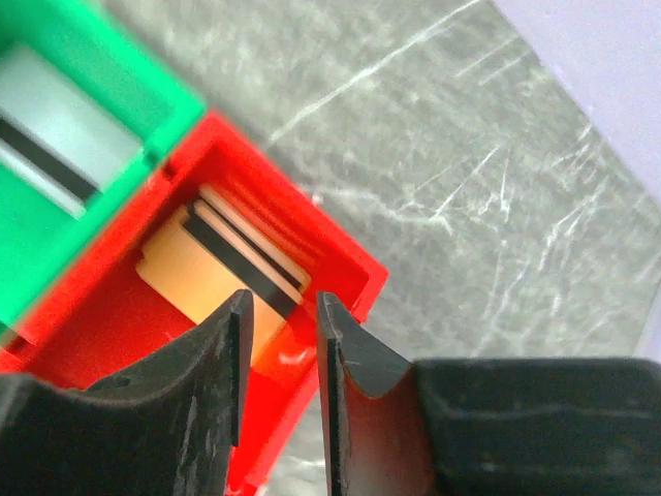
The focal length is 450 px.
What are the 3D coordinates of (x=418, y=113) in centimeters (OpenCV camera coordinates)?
(6.7, -10.4, 34.9)

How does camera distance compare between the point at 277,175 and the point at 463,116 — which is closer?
the point at 277,175

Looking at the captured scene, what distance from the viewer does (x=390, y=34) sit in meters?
0.341

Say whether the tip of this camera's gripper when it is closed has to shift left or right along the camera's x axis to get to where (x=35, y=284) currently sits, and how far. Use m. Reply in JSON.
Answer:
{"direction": "left", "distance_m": 0.095}

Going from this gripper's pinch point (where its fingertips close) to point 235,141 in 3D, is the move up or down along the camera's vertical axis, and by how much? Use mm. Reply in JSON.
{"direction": "up", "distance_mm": 66}

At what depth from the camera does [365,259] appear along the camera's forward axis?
0.746 ft

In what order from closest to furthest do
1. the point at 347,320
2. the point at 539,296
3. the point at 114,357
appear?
1. the point at 347,320
2. the point at 114,357
3. the point at 539,296

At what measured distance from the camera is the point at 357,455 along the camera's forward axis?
5.5cm

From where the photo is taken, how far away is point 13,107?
0.220 m

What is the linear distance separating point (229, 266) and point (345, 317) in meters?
0.155

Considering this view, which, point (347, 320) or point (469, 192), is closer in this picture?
point (347, 320)

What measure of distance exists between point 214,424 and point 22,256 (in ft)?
0.644

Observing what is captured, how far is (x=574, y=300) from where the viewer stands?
414mm

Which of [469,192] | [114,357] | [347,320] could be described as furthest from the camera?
[469,192]

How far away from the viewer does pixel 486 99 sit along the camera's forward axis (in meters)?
0.381

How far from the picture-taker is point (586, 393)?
0.109ft

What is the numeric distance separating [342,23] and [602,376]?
33.6 cm

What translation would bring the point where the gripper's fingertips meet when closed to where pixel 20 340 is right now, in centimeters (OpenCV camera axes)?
(-9.9, 1.6, 0.9)

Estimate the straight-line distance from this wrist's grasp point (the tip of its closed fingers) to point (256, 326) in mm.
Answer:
120

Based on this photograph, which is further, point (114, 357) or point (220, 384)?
point (114, 357)

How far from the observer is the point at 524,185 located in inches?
15.53

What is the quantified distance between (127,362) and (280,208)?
123 mm

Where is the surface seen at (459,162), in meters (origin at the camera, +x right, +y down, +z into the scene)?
(0.101, -0.068, 0.363)

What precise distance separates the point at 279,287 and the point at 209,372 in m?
0.190

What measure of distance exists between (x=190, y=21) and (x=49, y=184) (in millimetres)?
133

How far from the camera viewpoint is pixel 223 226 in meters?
0.256

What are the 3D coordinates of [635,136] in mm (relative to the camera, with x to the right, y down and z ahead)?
(285, -104, 435)
